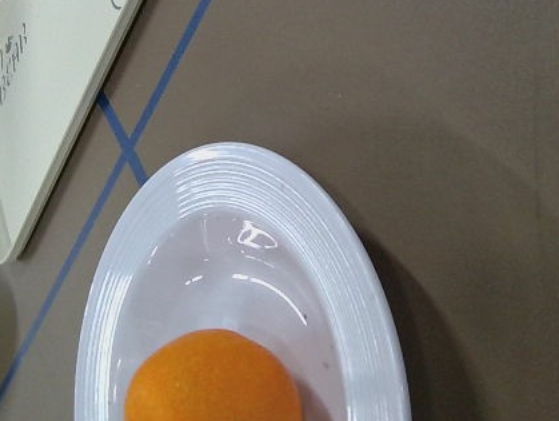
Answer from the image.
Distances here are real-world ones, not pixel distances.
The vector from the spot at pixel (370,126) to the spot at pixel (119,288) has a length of one hundred sixty-five millimetres.
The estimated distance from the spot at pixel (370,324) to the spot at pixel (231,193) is ninety-three millimetres.
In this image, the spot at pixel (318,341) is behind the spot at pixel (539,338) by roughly fifty millimetres.
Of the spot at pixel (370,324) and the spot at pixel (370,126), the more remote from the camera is the spot at pixel (370,126).
